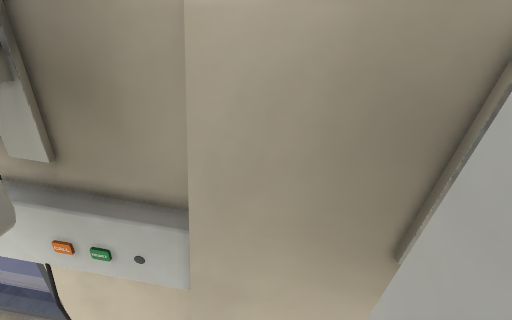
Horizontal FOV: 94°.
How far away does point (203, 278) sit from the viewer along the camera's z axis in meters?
0.431

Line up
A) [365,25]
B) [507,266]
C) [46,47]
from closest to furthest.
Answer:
[507,266] < [365,25] < [46,47]

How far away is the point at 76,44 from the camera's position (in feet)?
1.167

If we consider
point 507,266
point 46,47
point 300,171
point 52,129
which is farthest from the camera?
point 52,129

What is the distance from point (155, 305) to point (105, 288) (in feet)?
0.474

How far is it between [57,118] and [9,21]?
14.8 cm

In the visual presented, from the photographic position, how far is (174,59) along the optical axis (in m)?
0.351

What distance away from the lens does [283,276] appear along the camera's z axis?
1.326 feet

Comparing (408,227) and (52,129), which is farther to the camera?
(52,129)

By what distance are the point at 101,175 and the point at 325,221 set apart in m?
0.428

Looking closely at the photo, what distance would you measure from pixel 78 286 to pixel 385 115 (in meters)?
0.862

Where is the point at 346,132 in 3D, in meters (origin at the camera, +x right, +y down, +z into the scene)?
(0.103, -0.031, 0.273)

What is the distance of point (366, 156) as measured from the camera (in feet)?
0.932

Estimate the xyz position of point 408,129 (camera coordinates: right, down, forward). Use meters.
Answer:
(0.168, -0.034, 0.263)

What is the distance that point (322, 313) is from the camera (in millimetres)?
442

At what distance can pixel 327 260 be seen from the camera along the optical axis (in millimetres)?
375

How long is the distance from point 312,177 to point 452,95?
0.167 metres

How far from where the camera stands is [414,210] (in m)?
0.313

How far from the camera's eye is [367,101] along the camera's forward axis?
254 millimetres

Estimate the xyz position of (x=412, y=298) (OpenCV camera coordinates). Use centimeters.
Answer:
(4.7, 4.2, 7.2)

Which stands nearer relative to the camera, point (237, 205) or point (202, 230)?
point (237, 205)

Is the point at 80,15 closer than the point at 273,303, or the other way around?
the point at 80,15

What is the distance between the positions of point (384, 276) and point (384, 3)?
374mm
